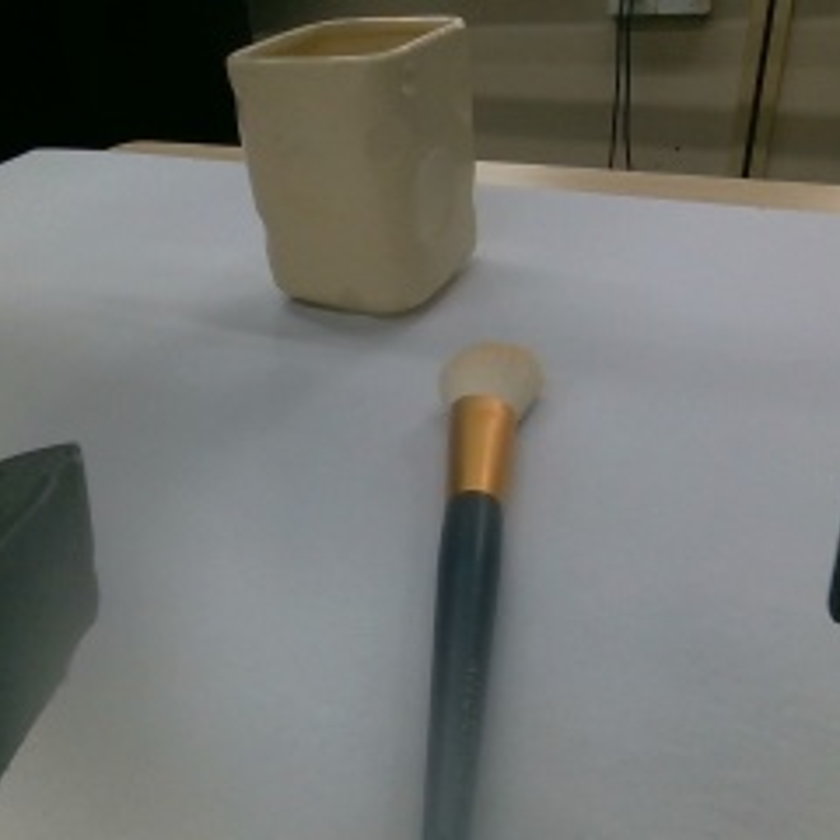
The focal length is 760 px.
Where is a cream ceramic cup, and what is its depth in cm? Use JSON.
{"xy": [351, 85], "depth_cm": 27.6}
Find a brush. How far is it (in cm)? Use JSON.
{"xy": [491, 376], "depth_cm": 25.8}
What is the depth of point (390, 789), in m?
0.165
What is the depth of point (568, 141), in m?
1.498
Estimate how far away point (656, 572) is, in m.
0.205
